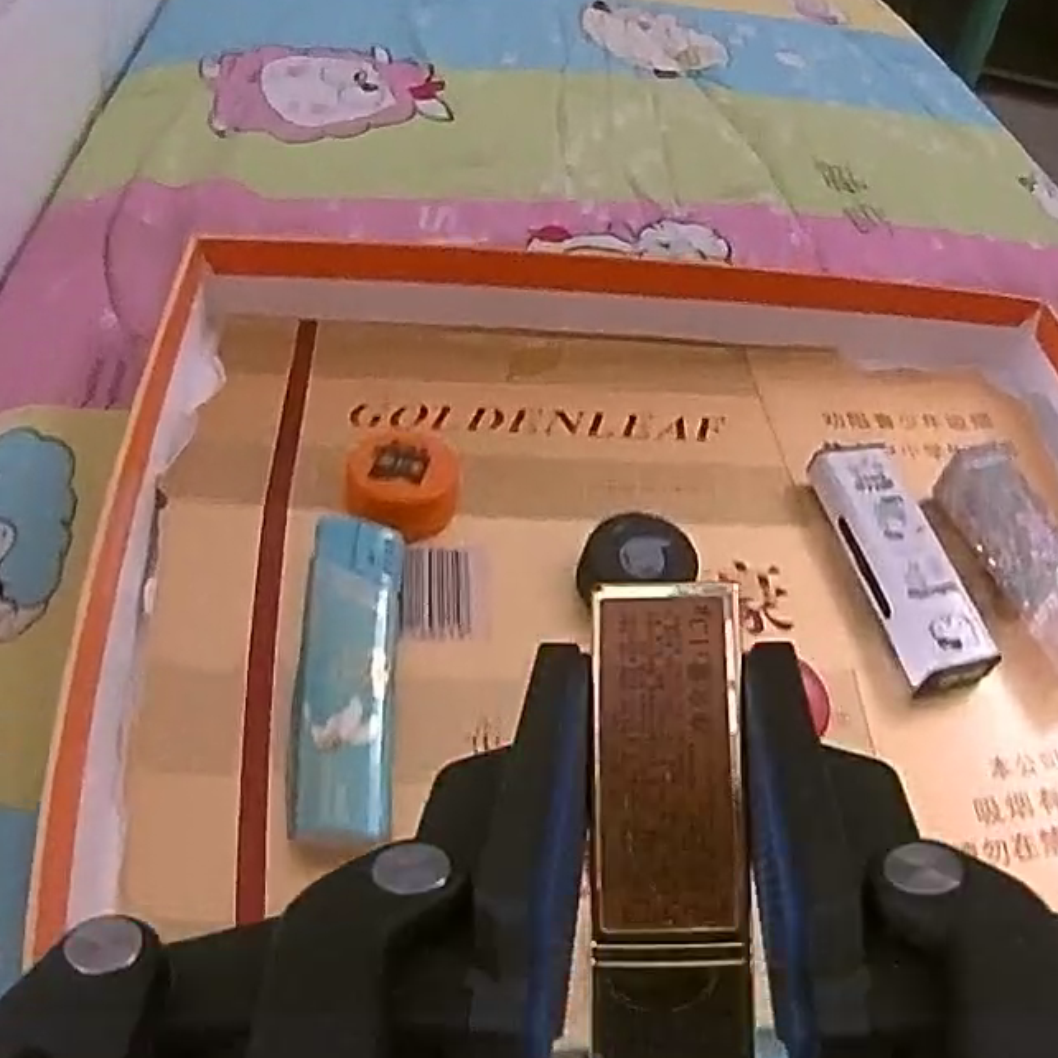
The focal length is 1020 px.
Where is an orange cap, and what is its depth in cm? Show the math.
Position in the image: (402, 477)
Opposite edges: (345, 486), (457, 486)
Size in the image = 457 - 345 = 112 px
True size ≈ 2.9 cm
Depth = focal length * true size / size in the image = 1020 * 2.9 / 112 = 26.4 cm
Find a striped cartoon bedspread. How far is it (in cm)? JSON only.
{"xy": [320, 81], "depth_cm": 44.5}
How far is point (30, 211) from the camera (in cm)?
33.9
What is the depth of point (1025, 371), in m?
0.361
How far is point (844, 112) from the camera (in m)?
0.529
